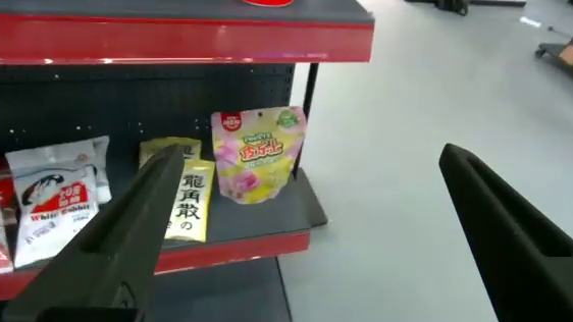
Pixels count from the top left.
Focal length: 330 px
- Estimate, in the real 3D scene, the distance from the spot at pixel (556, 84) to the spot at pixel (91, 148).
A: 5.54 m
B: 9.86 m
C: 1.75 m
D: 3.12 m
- D
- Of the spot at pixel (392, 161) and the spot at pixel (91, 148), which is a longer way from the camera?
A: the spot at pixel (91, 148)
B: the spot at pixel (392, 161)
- B
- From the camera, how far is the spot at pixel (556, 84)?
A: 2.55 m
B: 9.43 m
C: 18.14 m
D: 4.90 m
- A
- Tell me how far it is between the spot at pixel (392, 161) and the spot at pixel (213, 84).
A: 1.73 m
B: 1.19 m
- B
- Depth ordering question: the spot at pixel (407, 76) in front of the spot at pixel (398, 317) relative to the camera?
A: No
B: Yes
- A
